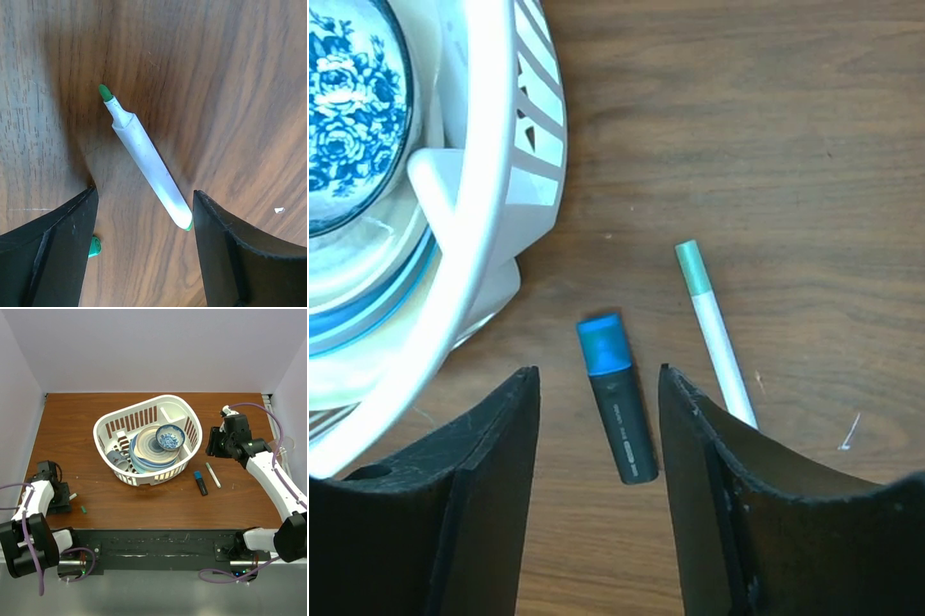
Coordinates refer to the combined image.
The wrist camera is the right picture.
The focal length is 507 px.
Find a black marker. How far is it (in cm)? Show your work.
Pixel: (617, 411)
Endpoints: (598, 316), (639, 483)
Size in the image = √((639 − 598)² + (483 − 316)²) = 172 px
True size ≈ 10.5 cm
Depth = focal length × true size / size in the image = 507 × 10.5 / 172 = 31.0 cm
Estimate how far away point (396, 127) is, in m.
0.239
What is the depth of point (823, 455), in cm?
29.4
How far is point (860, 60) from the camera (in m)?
0.258
